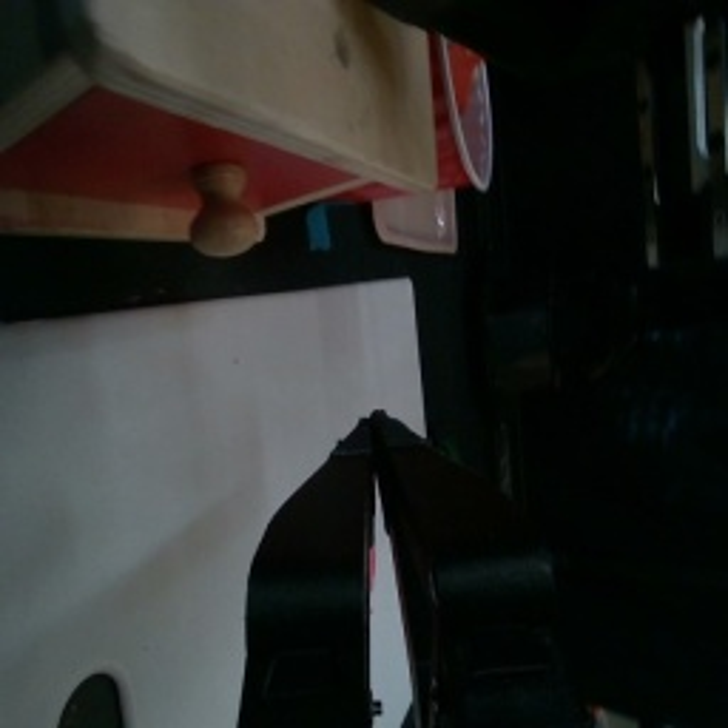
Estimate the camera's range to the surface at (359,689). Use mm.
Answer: 68 millimetres or so.
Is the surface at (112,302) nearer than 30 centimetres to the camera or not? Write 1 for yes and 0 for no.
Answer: 1
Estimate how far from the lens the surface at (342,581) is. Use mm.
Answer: 72 millimetres from the camera.
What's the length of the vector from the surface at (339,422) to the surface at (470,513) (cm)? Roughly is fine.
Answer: I get 18 centimetres.
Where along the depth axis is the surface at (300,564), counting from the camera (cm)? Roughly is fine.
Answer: I'd say 7 centimetres.
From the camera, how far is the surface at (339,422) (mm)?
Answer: Roughly 259 millimetres from the viewpoint.
